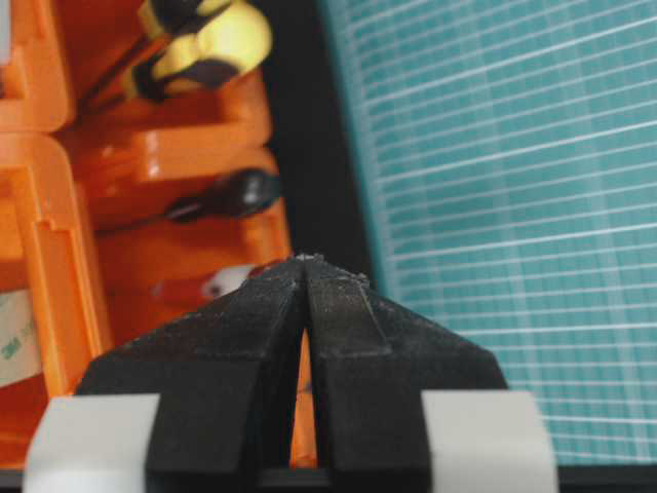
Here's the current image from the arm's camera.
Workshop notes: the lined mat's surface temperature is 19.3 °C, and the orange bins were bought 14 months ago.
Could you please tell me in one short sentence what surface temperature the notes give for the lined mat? The notes give the mat's surface temperature as 19.3 °C.
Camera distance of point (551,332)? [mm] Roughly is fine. Roughly 361 millimetres.
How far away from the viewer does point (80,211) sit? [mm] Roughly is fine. Roughly 208 millimetres.
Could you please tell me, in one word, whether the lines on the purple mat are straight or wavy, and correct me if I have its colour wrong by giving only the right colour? Teal
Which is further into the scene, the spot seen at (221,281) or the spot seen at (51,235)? The spot seen at (221,281).
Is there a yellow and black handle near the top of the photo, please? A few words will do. Yes, there is.
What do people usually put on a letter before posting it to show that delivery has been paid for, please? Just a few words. A postage stamp.
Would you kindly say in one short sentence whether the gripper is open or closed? The gripper is closed, with its fingertips together.
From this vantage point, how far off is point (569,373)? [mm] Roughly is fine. Roughly 358 millimetres.
